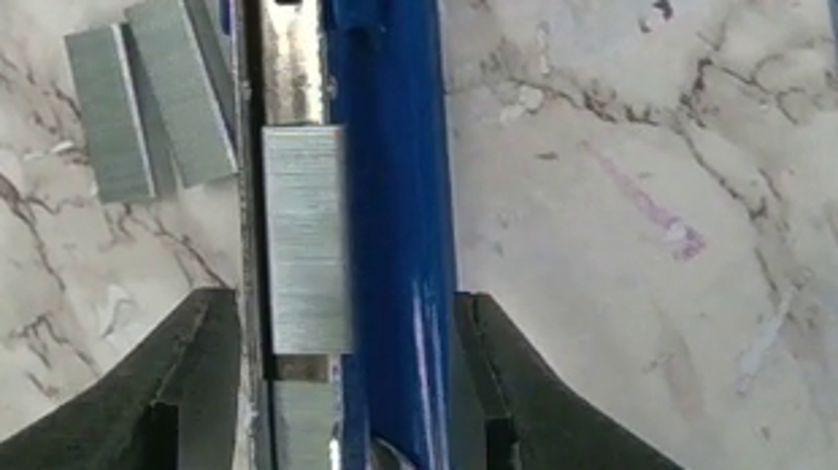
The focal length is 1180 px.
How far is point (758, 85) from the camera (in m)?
0.188
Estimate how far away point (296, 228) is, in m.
0.180
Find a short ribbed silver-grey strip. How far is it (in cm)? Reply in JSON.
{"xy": [125, 147], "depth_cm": 21.8}
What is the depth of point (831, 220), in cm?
18.8
